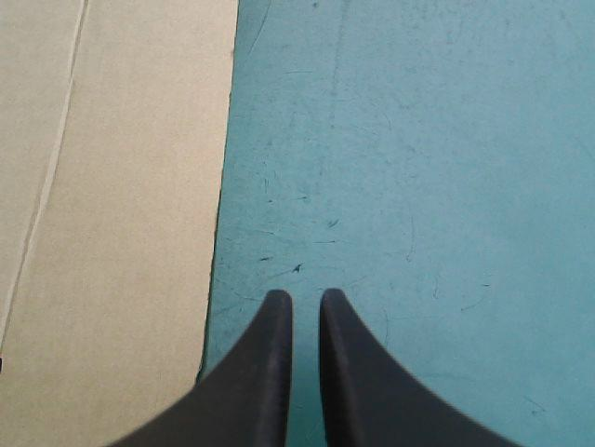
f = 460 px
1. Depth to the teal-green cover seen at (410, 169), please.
10.7 inches
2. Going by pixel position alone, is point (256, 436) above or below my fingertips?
below
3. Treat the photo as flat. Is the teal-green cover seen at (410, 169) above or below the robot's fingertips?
above
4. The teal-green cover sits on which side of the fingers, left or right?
right
